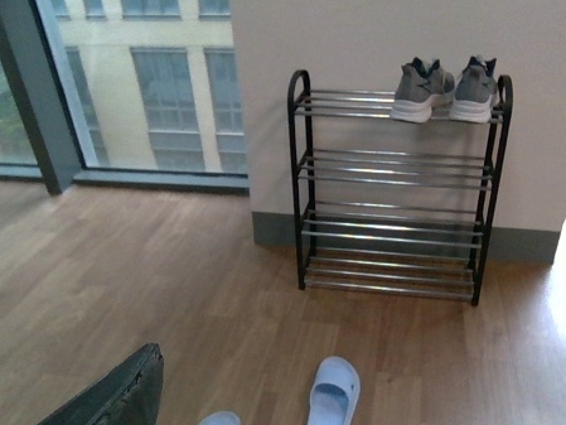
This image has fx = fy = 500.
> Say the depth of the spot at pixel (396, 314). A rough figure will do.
1.16 meters.
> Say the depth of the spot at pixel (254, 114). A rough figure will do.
1.26 meters.
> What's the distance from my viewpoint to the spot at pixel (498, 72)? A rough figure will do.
1.07 meters.
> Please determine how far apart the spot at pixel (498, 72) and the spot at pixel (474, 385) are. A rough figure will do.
0.67 meters.
